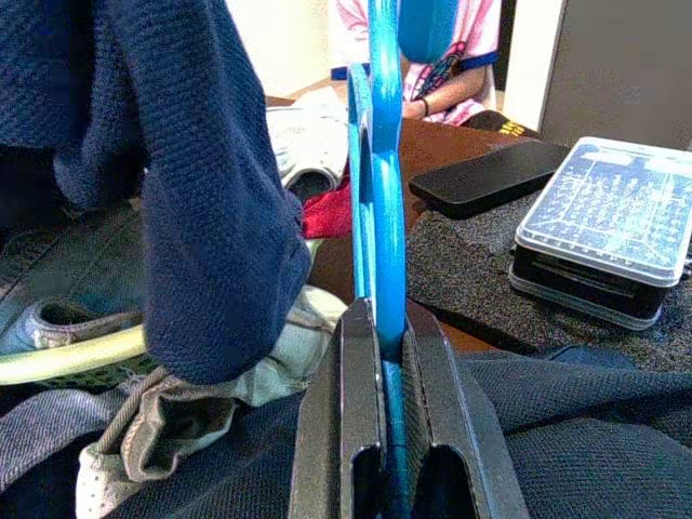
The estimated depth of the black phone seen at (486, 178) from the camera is 378 mm.
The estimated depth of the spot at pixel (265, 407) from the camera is 151 mm.
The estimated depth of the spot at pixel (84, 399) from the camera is 150 mm.
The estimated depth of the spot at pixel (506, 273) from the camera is 295 mm.
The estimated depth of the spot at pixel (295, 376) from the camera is 178 mm.
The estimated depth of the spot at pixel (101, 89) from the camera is 78 mm.
